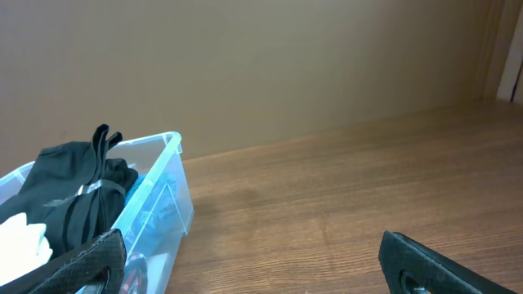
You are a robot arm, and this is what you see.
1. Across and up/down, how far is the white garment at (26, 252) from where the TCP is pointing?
left by 21 cm, then down by 11 cm
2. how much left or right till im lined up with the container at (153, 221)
left by 12 cm
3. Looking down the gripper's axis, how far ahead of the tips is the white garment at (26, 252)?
10 cm
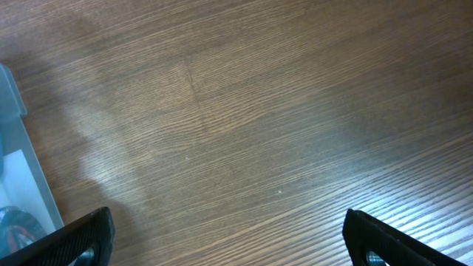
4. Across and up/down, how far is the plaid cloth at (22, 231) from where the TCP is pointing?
left by 20 cm, then down by 11 cm
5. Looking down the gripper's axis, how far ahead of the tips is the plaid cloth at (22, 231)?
9 cm
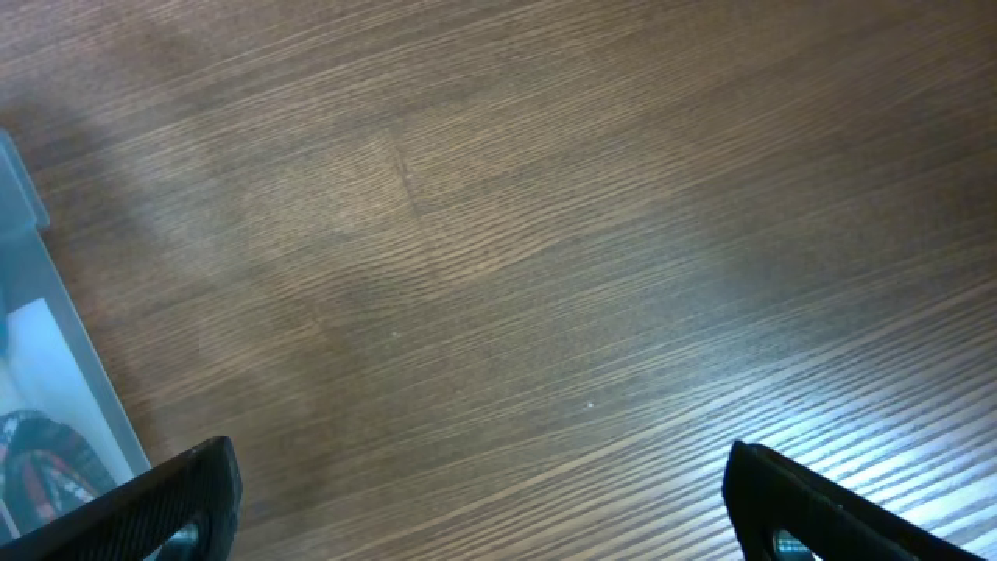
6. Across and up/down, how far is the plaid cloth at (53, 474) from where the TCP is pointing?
left by 22 cm, then down by 12 cm
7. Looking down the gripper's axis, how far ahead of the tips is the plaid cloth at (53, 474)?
11 cm
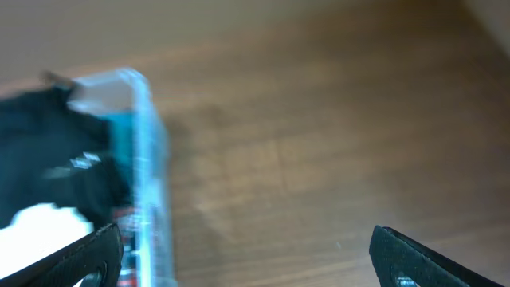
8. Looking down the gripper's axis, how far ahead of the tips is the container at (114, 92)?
34 cm
